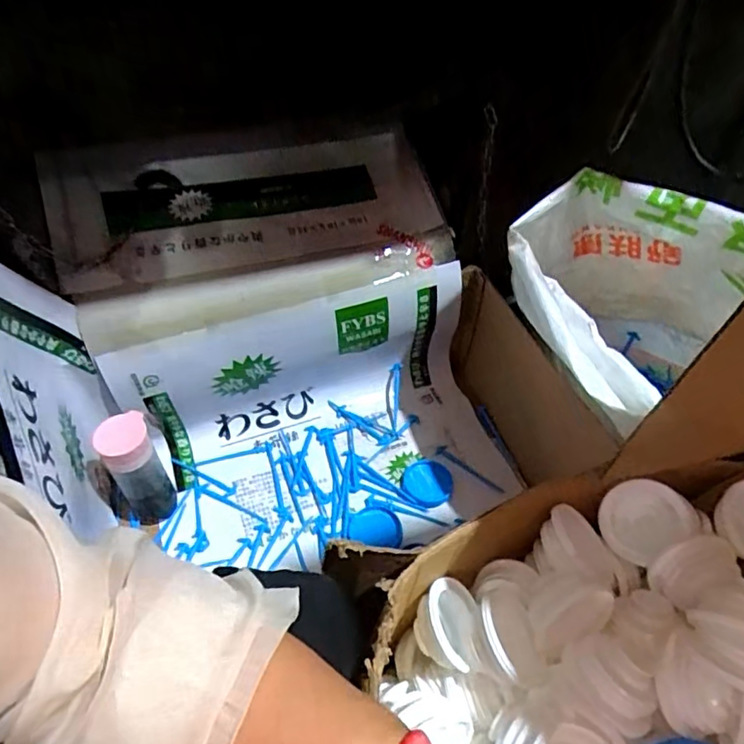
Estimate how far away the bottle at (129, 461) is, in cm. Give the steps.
Endpoints: (112, 415), (158, 524)
True size ~ 16.4 cm
Apparent size = sqrt((158 - 112)**2 + (524 - 415)**2) = 118 px
Focal length ~ 550 px
Depth = focal length * true size / apparent size = 550 * 16.4 / 118 = 76.4 cm
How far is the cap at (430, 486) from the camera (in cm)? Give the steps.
Endpoints: (400, 483), (453, 483)
True size ~ 8.5 cm
Apparent size = 453 - 400 = 53 px
Depth = focal length * true size / apparent size = 550 * 8.5 / 53 = 88.2 cm
